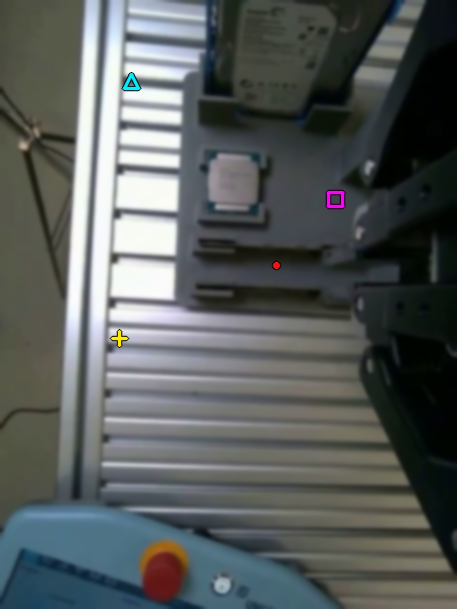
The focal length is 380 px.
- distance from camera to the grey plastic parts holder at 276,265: 33.5 centimeters.
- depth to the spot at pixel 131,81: 34.0 centimeters.
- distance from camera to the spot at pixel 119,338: 33.4 centimeters.
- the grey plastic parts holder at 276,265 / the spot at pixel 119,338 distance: 15.4 centimeters.
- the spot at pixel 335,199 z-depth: 33.7 centimeters.
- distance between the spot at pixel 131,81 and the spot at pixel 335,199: 21.5 centimeters.
